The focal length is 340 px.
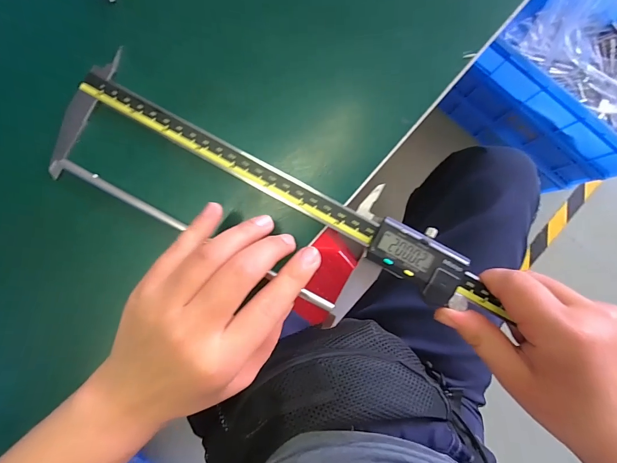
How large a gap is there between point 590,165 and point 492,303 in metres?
0.716

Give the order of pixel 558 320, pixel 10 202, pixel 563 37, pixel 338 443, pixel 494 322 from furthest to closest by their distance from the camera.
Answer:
pixel 563 37, pixel 10 202, pixel 338 443, pixel 494 322, pixel 558 320

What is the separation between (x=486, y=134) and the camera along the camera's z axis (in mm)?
882

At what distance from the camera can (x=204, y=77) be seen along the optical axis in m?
0.495

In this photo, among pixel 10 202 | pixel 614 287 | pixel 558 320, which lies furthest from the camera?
pixel 614 287

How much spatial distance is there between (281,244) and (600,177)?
828 mm

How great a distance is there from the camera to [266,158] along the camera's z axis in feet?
1.966

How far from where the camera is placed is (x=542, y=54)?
26.33 inches

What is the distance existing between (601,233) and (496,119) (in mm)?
650

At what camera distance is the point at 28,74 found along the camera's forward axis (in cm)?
32.0

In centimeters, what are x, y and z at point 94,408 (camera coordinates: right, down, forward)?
(-11.5, 9.5, 18.3)

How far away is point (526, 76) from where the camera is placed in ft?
2.141

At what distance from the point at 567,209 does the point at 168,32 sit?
1.006 m

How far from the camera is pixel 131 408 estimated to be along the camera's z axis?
0.185 metres

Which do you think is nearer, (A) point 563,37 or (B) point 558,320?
(B) point 558,320

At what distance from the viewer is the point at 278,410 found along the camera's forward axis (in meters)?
0.293

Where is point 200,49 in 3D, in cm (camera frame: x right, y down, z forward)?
(-15.1, -25.3, 47.4)

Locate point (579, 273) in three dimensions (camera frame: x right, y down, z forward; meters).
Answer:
(0.926, 0.145, 1.164)

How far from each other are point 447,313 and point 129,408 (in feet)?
0.621

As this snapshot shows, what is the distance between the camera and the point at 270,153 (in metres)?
0.601

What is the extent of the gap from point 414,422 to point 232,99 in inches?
19.41

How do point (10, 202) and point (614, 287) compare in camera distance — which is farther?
point (614, 287)

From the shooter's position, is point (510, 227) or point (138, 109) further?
point (510, 227)
